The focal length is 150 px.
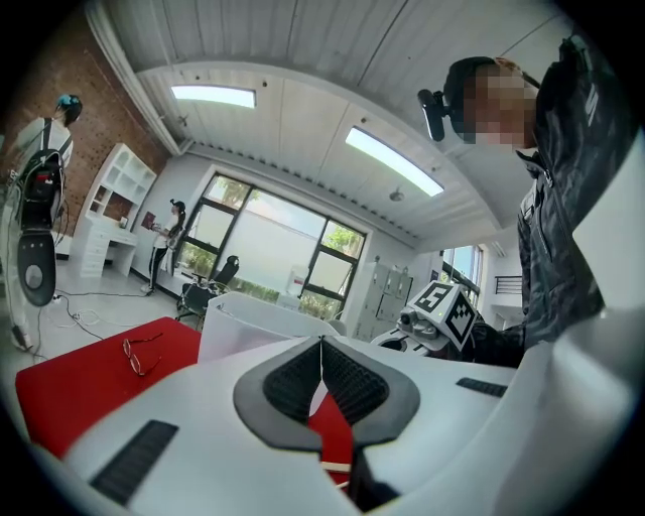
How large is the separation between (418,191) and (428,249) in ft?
5.21

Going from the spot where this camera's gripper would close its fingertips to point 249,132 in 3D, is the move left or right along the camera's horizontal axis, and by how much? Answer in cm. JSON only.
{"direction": "left", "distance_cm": 125.9}

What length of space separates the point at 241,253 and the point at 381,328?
3.19 metres

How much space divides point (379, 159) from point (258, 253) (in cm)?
271.1

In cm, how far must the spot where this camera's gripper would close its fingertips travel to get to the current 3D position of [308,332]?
49.6

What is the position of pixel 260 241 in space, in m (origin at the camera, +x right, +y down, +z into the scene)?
(-1.340, -0.363, 3.035)

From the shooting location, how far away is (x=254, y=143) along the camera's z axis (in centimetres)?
219.2

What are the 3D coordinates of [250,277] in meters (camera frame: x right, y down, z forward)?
(-1.533, 0.397, 2.952)

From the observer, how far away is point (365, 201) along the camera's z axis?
2940 millimetres

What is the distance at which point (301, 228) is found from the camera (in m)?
3.26

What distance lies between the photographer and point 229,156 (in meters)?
2.53

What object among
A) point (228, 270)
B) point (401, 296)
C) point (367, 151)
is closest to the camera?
point (367, 151)

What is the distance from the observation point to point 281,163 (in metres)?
2.59

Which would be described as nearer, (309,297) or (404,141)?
(404,141)

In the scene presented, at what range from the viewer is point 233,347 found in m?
0.28

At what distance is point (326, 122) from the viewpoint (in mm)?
1554

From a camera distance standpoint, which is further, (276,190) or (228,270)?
(276,190)

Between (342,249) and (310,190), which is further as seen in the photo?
(342,249)

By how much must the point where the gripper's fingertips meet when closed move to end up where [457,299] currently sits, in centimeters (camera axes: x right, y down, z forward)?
(16.7, 0.1, 4.8)

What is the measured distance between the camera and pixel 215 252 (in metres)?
2.77

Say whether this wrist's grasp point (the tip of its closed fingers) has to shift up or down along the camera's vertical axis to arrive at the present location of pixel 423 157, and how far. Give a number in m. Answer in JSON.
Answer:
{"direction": "up", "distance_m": 1.357}

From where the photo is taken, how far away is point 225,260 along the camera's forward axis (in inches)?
110.88

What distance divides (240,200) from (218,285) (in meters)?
2.13

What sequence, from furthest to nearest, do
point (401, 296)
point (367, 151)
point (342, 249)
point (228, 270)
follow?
point (342, 249) > point (401, 296) > point (228, 270) > point (367, 151)

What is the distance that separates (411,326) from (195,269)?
379.3 cm

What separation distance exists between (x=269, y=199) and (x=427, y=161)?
3012 millimetres

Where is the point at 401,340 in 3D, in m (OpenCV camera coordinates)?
(0.121, 0.128, 0.206)
